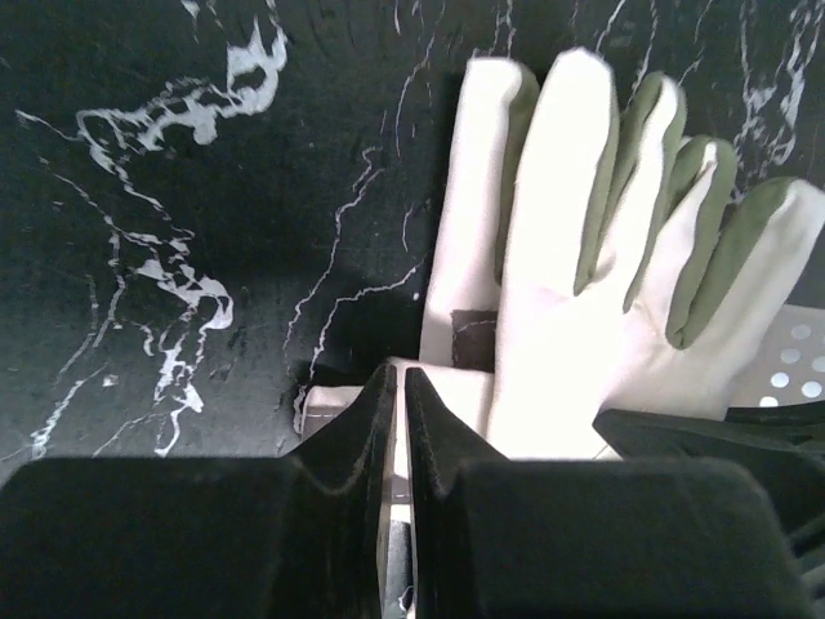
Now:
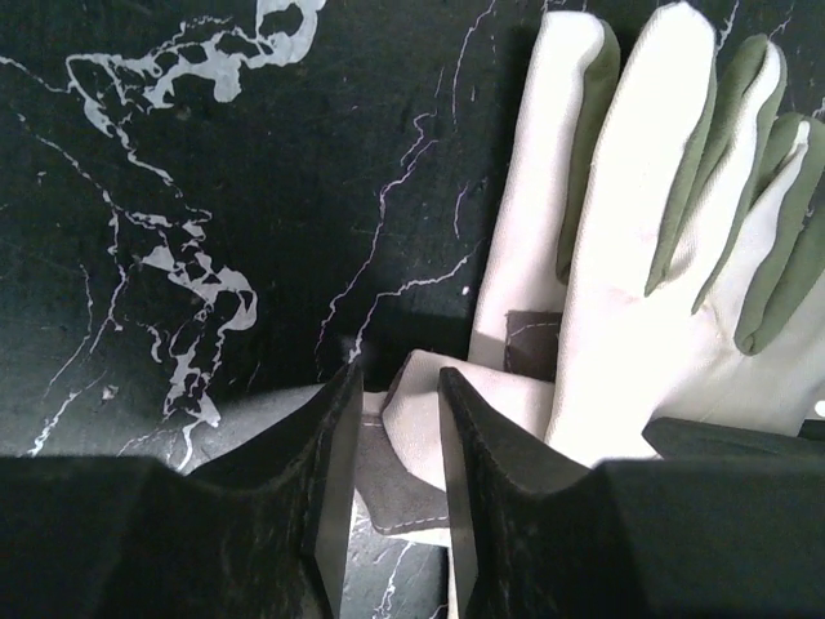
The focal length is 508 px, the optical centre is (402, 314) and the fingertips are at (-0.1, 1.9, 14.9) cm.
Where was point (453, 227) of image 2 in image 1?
[401, 242]
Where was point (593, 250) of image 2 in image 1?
[521, 256]
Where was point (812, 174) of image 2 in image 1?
[723, 188]
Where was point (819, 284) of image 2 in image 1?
[735, 285]
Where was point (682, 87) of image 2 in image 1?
[586, 117]
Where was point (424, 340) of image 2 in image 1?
[380, 338]
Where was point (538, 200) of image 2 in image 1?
[474, 216]
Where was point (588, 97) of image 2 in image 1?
[513, 127]
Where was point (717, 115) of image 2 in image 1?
[623, 139]
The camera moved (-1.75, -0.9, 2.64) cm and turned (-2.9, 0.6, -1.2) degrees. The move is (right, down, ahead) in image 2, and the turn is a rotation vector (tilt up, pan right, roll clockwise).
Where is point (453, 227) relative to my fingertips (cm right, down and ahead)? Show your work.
In image 1: (401, 242)
Lens distortion: small
With the camera's turn undone = (401, 242) rotated by (2.9, -0.6, 1.2) degrees = (397, 215)
Disparity in x = 397 - 453 = -56 px
Pixels from centre = 397 - 402 = -5 px
Depth = (focal length · move right - pixels from centre · move ahead) / disparity = (508 · (-1.75) - (-5) · 2.64) / (-56) = (-889 - (-13.2)) / (-56) = -875.8 / (-56) = 15.6 cm
Right of the camera = (x - centre x) · depth / focal length = (453 - 402) · 15.6 / 508 = 1.6 cm
Down from the camera = (y - centre y) · depth / focal length = (227 - 314) · 15.6 / 508 = -2.7 cm
Offset = (right, down, depth) - fingertips = (1.6, -2.7, 15.6) - (-0.1, 1.9, 14.9) = (1.7, -4.6, 0.7) cm
Is that point where the fingertips would close? no
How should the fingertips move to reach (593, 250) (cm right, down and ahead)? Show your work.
In image 1: (521, 256)
Lens distortion: small
With the camera's turn undone = (521, 256) rotated by (2.9, -0.6, 1.2) degrees = (518, 232)
Disparity in x = 518 - 593 = -75 px
Pixels from centre = 518 - 402 = 116 px
Depth = (focal length · move right - pixels from centre · move ahead) / disparity = (508 · (-1.75) - 116 · 2.64) / (-75) = (-889 - 306.24) / (-75) = -1195.24 / (-75) = 15.9 cm
Right of the camera = (x - centre x) · depth / focal length = (593 - 402) · 15.9 / 508 = 6.0 cm
Down from the camera = (y - centre y) · depth / focal length = (250 - 314) · 15.9 / 508 = -2.0 cm
Offset = (right, down, depth) - fingertips = (6.0, -2.0, 15.9) - (-0.1, 1.9, 14.9) = (6.1, -3.9, 1.0) cm
Is that point where the fingertips would close? no
